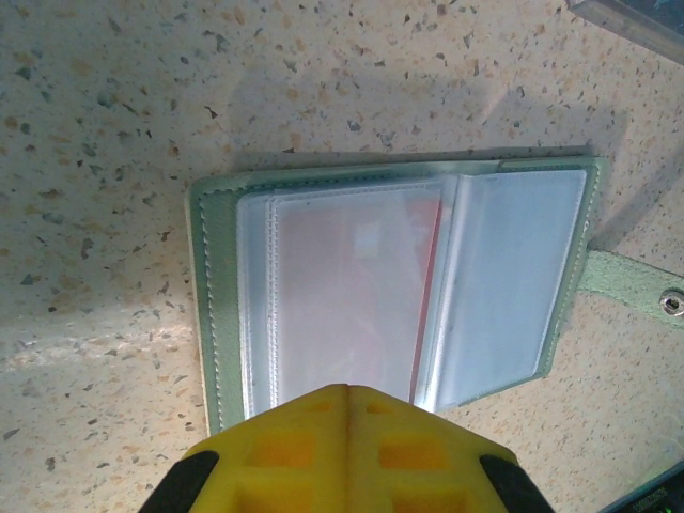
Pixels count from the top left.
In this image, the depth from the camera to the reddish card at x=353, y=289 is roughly 12.4 centimetres.
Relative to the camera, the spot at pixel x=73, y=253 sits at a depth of 9.6 centimetres.
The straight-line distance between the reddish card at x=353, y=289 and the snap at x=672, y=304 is 13.9 centimetres.
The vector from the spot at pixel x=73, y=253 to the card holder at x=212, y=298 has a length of 3.3 centimetres.
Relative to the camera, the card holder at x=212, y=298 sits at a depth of 10.9 centimetres.
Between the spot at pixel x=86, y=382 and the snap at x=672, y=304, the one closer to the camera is the spot at pixel x=86, y=382.
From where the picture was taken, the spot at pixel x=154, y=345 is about 11.2 centimetres away.
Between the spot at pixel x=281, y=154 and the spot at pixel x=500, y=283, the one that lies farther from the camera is the spot at pixel x=500, y=283.
